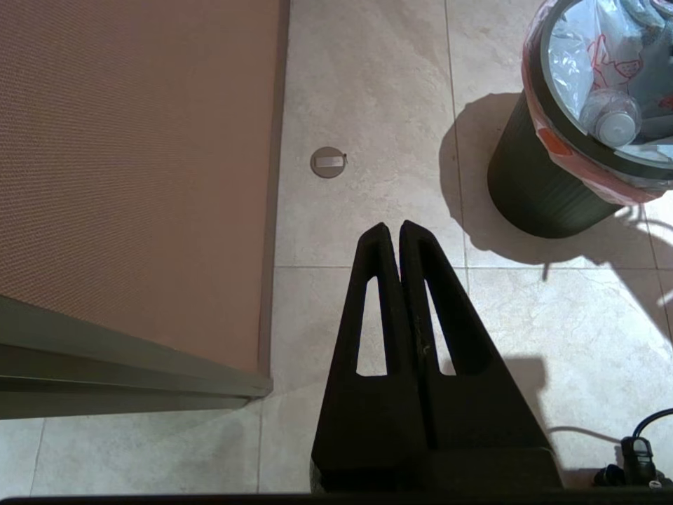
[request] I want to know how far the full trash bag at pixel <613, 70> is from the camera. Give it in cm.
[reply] It's 54.7 centimeters away.
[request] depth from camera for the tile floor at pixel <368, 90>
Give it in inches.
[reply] I'd estimate 33.7 inches.
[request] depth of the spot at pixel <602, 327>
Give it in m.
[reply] Looks like 0.683 meters.
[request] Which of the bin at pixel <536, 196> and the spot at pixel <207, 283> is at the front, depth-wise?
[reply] the spot at pixel <207, 283>
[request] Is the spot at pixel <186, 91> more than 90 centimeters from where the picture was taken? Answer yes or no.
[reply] No
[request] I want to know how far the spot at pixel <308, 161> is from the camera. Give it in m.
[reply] Roughly 0.795 meters from the viewpoint.
